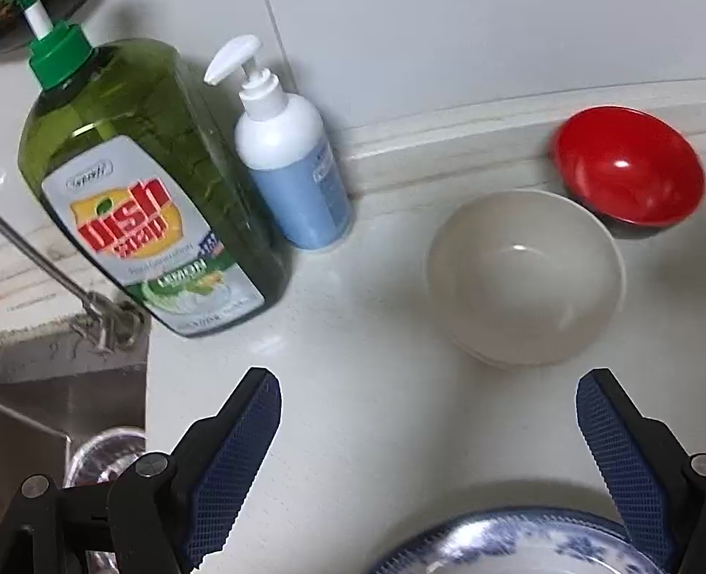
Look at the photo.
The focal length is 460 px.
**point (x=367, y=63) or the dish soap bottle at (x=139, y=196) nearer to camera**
dish soap bottle at (x=139, y=196)

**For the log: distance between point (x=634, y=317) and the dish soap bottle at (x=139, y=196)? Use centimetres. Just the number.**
32.7

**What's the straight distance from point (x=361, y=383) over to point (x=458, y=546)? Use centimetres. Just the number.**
12.8

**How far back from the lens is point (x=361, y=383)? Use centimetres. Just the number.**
30.8

